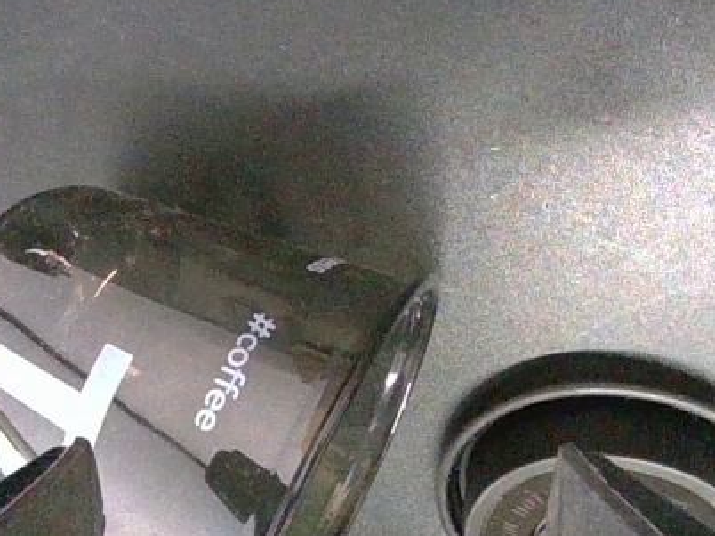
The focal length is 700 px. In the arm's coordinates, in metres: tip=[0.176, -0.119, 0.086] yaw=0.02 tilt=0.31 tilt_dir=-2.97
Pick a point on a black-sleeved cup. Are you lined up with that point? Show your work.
Black-sleeved cup: pixel (235, 369)
Spot straight below the gripper: (363, 399)
Gap right in the image ≈ -0.023 m
Gap up in the image ≈ 0.000 m
Image right, in the arm's axes = (cos(yaw), sin(yaw)) = (cos(0.02), sin(0.02)) = (1.000, 0.020)
Image up, in the arm's axes = (-sin(yaw), cos(yaw)) = (-0.020, 1.000)
Move = gap right * image right + gap up * image up = -0.023 * (1.000, 0.020) + 0.000 * (-0.020, 1.000) = (-0.023, 0.000) m
Goal = tip + move = (0.176, -0.119) + (-0.023, 0.000) = (0.153, -0.119) m
Distance to move = sqrt((-0.023)^2 + 0.000^2) = 0.023 m
Lined up (within 0.02 m)? 0.023 >= 0.02, so no
